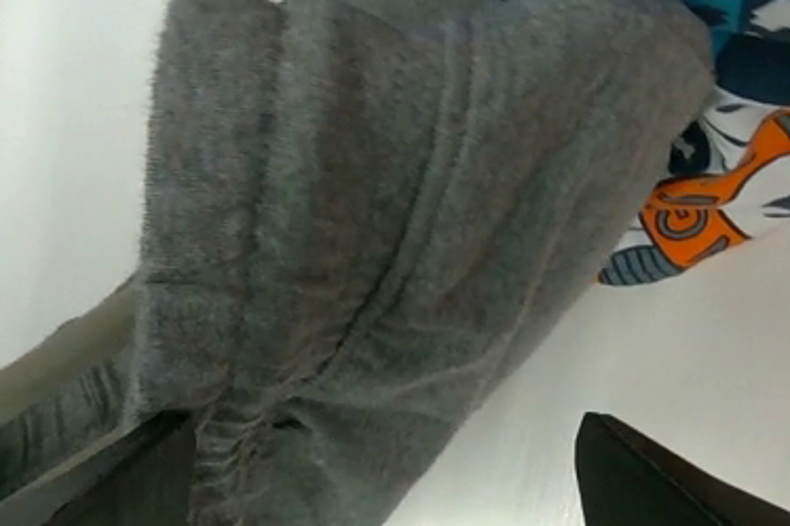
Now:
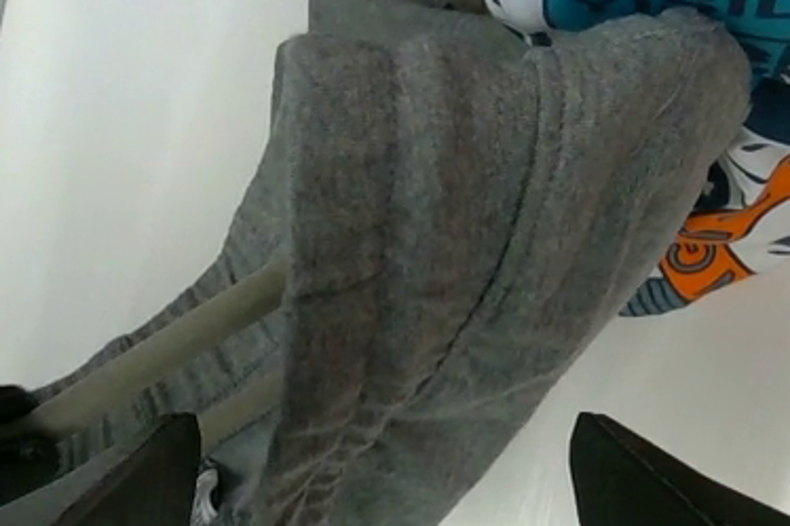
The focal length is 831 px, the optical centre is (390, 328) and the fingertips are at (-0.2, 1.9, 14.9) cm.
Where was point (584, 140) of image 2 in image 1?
[491, 124]
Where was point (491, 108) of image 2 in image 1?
[386, 82]
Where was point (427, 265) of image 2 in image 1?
[302, 249]
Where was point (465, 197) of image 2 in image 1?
[353, 178]
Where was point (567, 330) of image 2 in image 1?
[478, 321]
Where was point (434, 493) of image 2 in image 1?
[367, 486]
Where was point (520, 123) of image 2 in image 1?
[420, 101]
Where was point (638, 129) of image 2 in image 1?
[565, 110]
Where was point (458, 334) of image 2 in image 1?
[355, 317]
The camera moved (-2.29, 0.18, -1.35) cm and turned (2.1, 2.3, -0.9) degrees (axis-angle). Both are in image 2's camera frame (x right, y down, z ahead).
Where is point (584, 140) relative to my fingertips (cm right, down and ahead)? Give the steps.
Same point in image 1: (491, 124)
Lens distortion: small
Without the rotation = (491, 124) rotated by (-2.1, -2.3, 0.9) degrees = (460, 158)
Shift in x = 460 - 584 = -124 px
Pixels from centre = 460 - 390 = 70 px
Depth = (focal length * move right - pixels from centre * move ahead) / shift = (831 * (-2.29) - 70 * (-1.35)) / (-124) = (-1902.99 - (-94.5)) / (-124) = -1808.49 / (-124) = 14.6 cm
Right of the camera = (x - centre x) * depth / focal length = (584 - 390) * 14.6 / 831 = 3.4 cm
Down from the camera = (y - centre y) * depth / focal length = (140 - 328) * 14.6 / 831 = -3.3 cm
Offset = (right, down, depth) - fingertips = (3.4, -3.3, 14.6) - (-0.2, 1.9, 14.9) = (3.6, -5.2, -0.3) cm
Is that point where the fingertips would close? no
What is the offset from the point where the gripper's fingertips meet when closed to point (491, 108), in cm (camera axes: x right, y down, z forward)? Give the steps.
Same point in image 1: (386, 82)
Lens distortion: small
Without the rotation = (386, 82) rotated by (-2.1, -2.3, 0.9) degrees = (356, 114)
Shift in x = 356 - 491 = -135 px
Pixels from centre = 356 - 390 = -34 px
Depth = (focal length * move right - pixels from centre * move ahead) / shift = (831 * (-2.29) - (-34) * (-1.35)) / (-135) = (-1902.99 - 45.9) / (-135) = -1948.89 / (-135) = 14.4 cm
Right of the camera = (x - centre x) * depth / focal length = (491 - 390) * 14.4 / 831 = 1.8 cm
Down from the camera = (y - centre y) * depth / focal length = (108 - 328) * 14.4 / 831 = -3.8 cm
Offset = (right, down, depth) - fingertips = (1.8, -3.8, 14.4) - (-0.2, 1.9, 14.9) = (2.0, -5.7, -0.5) cm
Is that point where the fingertips would close? no
